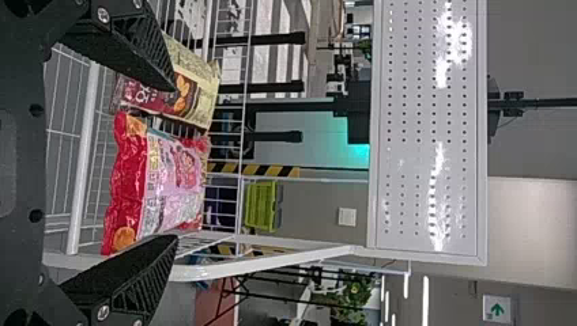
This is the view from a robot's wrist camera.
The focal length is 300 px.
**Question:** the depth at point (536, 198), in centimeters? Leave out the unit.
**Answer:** 167.3

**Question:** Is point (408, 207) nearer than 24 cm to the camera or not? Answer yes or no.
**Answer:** no

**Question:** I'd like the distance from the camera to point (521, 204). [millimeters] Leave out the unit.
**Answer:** 1690

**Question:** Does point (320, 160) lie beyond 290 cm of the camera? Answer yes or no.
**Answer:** no

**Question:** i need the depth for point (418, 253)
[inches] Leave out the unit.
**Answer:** 19.9

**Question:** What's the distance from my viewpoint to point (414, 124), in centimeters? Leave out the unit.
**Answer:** 53.1

